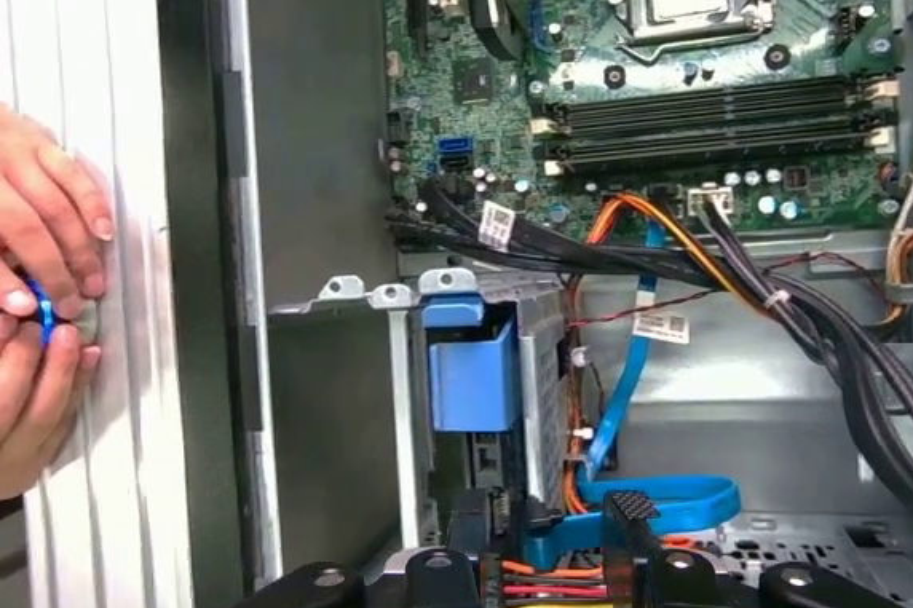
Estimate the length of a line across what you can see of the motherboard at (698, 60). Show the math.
True size ≈ 24.7 cm
Edge pixels: (388, 60), (897, 60)
Size in pixels = 897 − 388 = 509 px
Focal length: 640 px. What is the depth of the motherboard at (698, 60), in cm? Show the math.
Distance from the camera = focal length × true size ÷ size in pixels = 640 × 24.7 ÷ 509 = 31.1 cm
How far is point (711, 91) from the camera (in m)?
0.298
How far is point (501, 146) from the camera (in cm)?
32.5
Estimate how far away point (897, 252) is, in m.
0.268
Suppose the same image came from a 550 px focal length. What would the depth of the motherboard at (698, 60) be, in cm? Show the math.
Distance from the camera = focal length × true size ÷ size in pixels = 550 × 24.7 ÷ 509 = 26.7 cm
